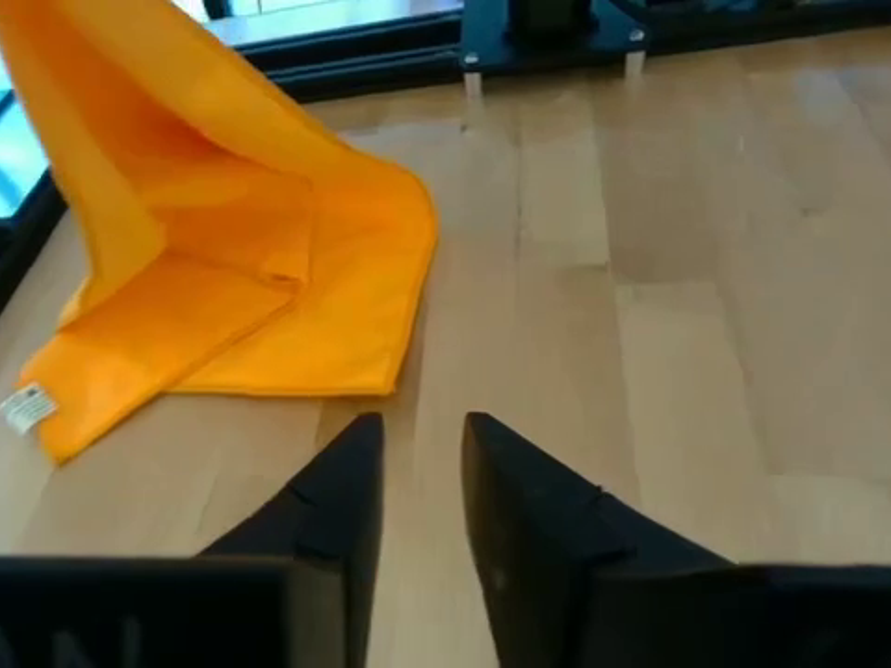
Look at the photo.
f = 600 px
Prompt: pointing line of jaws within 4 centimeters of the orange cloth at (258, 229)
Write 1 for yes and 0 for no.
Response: 0

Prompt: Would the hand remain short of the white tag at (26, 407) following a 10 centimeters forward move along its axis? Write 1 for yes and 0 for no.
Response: 1

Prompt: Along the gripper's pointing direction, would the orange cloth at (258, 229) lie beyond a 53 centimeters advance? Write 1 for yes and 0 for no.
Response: 0

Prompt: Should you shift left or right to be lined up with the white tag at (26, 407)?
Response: Left, judging by the image.

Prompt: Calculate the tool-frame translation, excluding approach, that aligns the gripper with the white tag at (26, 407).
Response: Move the gripper 19.6 centimeters left and 8.8 centimeters down.

